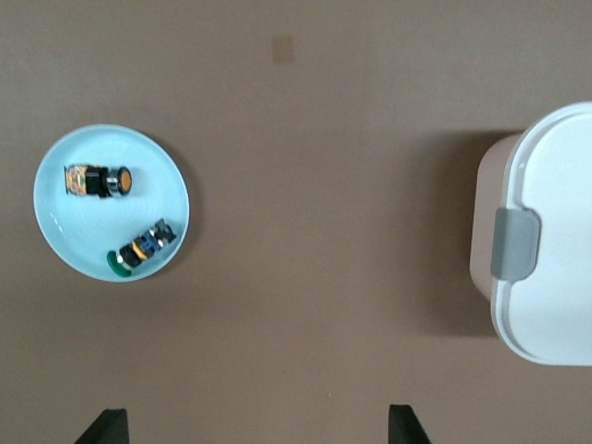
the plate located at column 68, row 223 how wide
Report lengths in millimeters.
approximately 185 millimeters

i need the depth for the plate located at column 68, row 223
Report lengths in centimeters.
approximately 53.7 centimeters

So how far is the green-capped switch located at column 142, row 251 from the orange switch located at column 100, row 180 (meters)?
approximately 0.092 meters

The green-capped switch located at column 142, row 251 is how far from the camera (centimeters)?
approximately 51.0 centimeters

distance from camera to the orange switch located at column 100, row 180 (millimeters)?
approximately 496 millimeters

